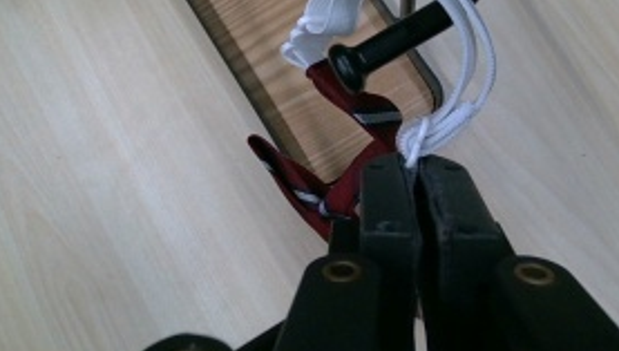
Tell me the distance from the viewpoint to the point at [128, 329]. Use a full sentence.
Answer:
The estimated depth of the point at [128, 329] from the camera is 317 mm.
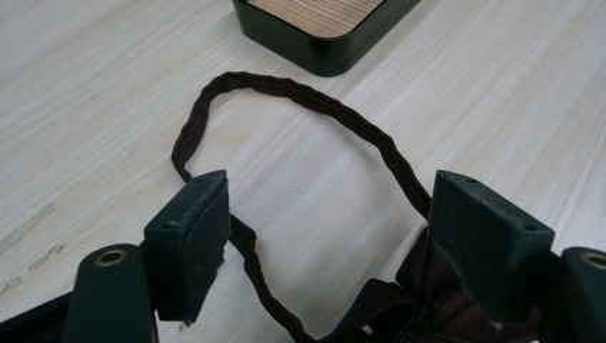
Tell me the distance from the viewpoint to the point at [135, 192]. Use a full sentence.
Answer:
The estimated depth of the point at [135, 192] from the camera is 172 mm.
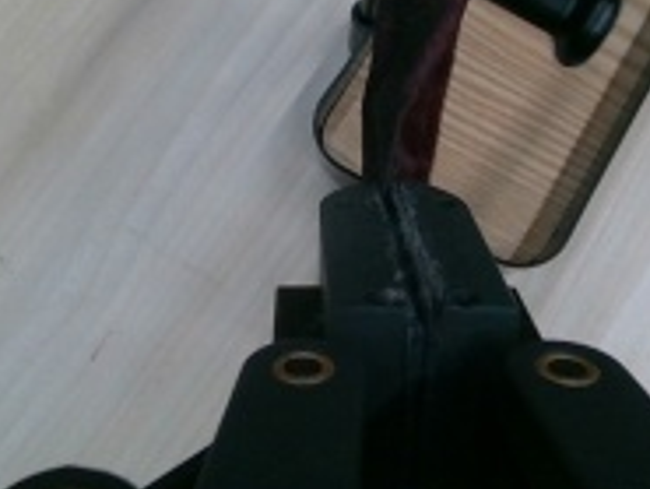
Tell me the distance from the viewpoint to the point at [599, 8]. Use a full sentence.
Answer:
The estimated depth of the point at [599, 8] from the camera is 106 mm.
